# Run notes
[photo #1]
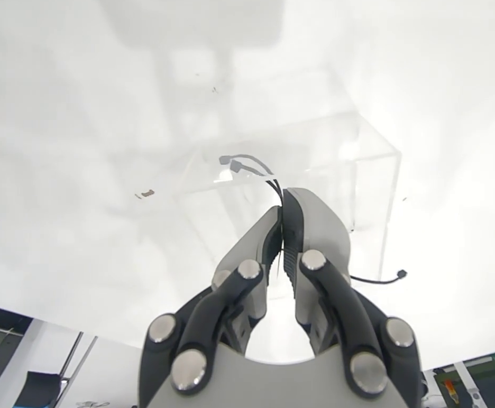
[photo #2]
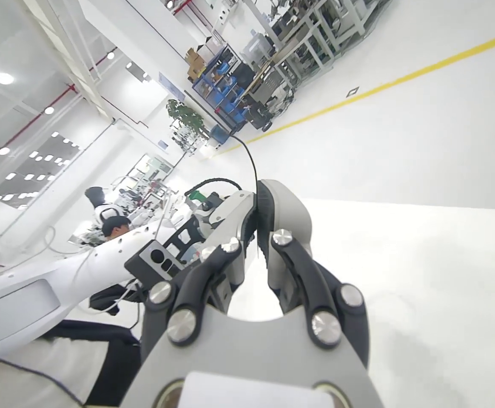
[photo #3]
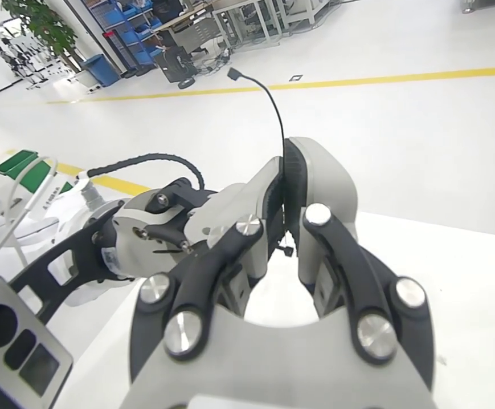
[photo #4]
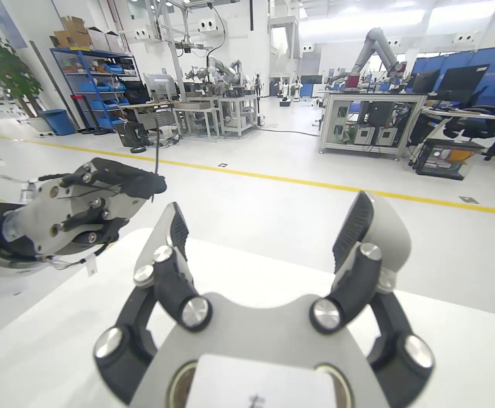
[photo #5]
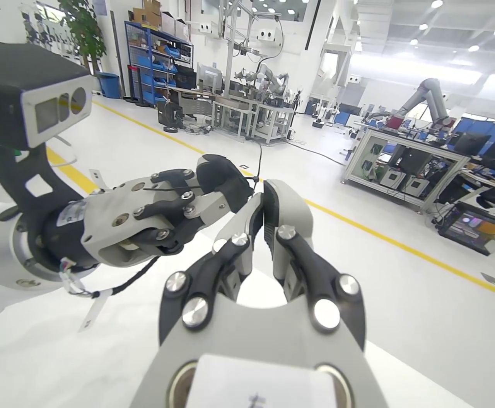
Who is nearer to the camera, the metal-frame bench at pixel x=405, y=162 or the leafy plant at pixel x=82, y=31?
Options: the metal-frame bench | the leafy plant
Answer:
the metal-frame bench
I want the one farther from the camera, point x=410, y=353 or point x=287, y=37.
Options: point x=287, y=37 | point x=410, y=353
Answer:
point x=287, y=37
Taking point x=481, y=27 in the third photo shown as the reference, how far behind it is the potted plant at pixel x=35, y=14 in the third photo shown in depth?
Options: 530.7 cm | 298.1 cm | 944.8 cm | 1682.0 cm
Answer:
298.1 cm
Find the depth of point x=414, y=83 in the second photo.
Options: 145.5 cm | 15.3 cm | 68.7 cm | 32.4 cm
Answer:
145.5 cm
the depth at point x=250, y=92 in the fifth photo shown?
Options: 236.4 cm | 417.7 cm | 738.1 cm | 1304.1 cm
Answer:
417.7 cm
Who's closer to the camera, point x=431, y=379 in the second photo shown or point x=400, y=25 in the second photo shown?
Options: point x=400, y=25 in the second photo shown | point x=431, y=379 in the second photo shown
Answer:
point x=431, y=379 in the second photo shown
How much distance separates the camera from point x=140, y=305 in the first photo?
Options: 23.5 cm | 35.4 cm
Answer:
23.5 cm
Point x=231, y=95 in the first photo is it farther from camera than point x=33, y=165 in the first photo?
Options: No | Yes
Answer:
No
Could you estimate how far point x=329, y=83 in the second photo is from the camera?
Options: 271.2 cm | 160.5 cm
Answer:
271.2 cm
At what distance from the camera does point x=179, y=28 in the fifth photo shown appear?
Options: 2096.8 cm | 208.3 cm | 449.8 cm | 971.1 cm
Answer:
449.8 cm
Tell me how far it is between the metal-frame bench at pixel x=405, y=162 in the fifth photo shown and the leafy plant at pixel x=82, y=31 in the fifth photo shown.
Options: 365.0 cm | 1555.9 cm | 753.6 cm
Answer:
753.6 cm
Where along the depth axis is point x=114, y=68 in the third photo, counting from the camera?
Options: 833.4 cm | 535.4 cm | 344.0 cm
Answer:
535.4 cm
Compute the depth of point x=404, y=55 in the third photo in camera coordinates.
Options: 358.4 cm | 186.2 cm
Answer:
186.2 cm
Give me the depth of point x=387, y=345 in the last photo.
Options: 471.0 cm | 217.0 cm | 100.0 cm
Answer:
100.0 cm
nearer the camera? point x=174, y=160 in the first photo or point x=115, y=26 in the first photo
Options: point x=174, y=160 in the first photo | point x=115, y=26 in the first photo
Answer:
point x=115, y=26 in the first photo
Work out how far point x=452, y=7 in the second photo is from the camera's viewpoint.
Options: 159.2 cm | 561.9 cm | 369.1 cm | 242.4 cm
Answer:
159.2 cm
